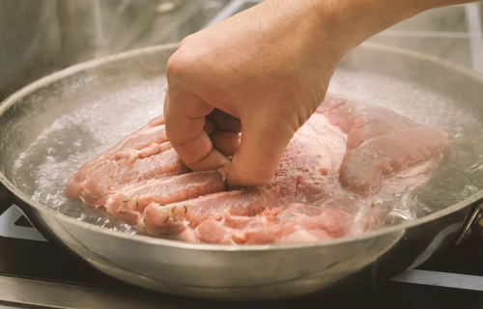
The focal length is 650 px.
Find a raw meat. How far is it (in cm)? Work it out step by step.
Location: (294, 196)
Edge pixels: (68, 196), (441, 158)
Span in pixels = sqrt((441 - 68)^2 + (196 - 158)^2) = 375 px
True span: about 25.5 cm
Distance from the camera = focal length * true span / span in pixels = 650 * 25.5 / 375 = 44.2 cm
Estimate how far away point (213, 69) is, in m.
0.373
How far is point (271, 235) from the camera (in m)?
0.377
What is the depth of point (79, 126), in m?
0.551
